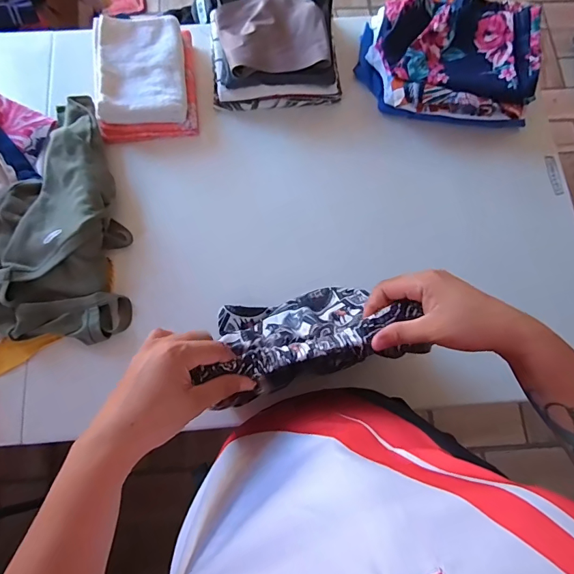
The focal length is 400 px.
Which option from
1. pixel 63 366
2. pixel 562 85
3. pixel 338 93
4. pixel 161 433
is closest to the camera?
pixel 161 433

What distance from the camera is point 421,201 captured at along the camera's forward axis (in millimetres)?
789

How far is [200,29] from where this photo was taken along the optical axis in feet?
2.663

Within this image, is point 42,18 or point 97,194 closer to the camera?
point 97,194

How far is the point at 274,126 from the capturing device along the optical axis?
0.794 metres

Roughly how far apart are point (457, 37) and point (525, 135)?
0.680 feet

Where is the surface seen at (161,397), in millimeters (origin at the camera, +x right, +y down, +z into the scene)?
(-96, 84, 303)

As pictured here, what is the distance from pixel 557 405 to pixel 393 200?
0.554m

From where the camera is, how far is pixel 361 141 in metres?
0.806

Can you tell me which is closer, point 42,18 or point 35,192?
point 35,192

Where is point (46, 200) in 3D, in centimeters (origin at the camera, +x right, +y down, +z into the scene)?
(-37.9, -13.7, 62.7)

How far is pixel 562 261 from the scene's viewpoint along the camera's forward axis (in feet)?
2.201

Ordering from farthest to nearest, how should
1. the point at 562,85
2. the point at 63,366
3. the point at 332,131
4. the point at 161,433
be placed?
the point at 562,85, the point at 332,131, the point at 63,366, the point at 161,433

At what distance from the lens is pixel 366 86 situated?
75.9cm

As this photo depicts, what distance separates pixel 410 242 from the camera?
0.820 metres

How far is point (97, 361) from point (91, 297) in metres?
0.116

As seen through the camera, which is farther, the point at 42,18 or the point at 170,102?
the point at 42,18

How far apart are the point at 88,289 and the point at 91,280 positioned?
14 millimetres

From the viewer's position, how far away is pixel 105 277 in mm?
632

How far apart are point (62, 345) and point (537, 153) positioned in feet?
2.849

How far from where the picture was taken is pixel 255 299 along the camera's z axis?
34.23 inches

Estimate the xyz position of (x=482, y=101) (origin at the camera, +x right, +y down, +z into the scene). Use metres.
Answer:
(0.319, -0.304, 0.667)

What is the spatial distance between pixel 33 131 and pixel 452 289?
0.727 m
